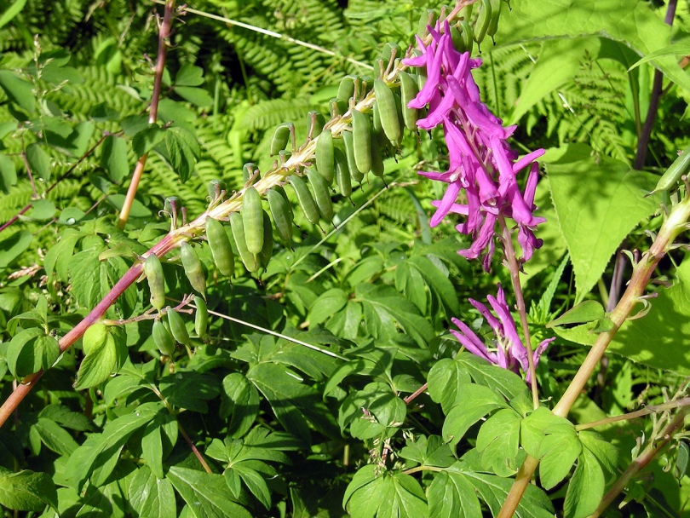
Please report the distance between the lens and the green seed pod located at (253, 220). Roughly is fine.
27 cm
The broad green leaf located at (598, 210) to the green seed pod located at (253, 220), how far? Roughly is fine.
18 cm
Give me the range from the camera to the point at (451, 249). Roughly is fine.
41 cm
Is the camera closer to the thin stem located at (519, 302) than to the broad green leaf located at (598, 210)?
yep
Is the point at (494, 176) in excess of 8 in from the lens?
yep
